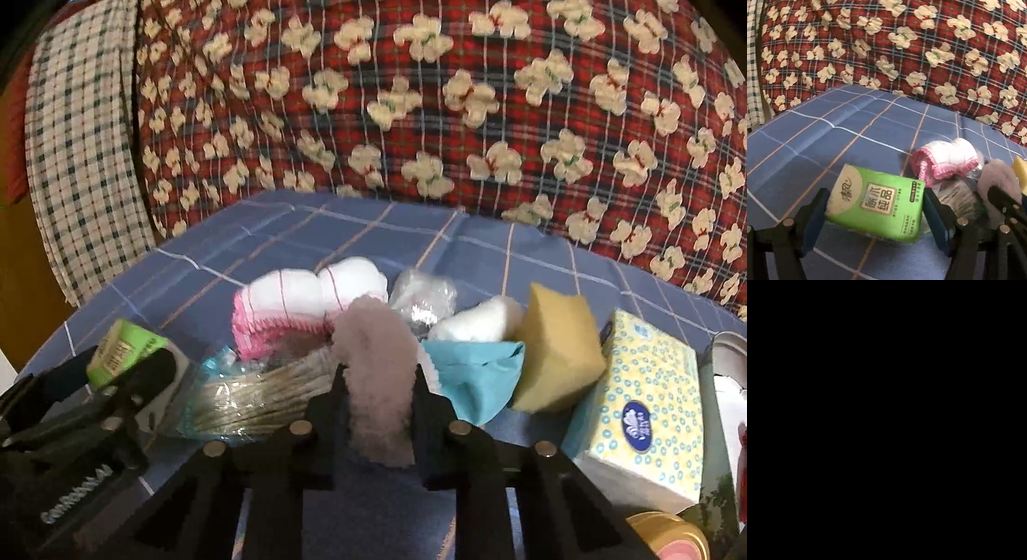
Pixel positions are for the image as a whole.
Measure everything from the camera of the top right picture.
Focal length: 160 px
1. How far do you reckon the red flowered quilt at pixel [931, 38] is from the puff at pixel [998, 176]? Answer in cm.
about 36.9 centimetres
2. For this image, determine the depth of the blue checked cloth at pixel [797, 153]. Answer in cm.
about 20.0 centimetres
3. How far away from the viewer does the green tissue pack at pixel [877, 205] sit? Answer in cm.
about 10.0 centimetres
